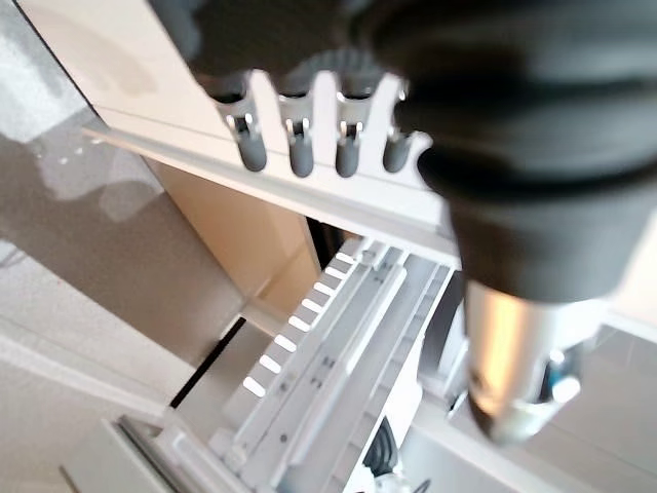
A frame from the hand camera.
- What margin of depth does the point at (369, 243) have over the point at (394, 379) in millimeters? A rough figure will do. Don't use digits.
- One hundred seventeen millimetres
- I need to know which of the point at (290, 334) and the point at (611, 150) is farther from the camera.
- The point at (290, 334)
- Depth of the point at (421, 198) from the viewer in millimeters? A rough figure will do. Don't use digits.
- Three hundred six millimetres
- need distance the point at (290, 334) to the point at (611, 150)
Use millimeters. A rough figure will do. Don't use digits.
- Three hundred sixty-seven millimetres
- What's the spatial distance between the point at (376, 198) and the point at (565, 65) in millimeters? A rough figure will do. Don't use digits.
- Two hundred ninety-five millimetres
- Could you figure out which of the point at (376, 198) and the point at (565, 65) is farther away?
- The point at (376, 198)
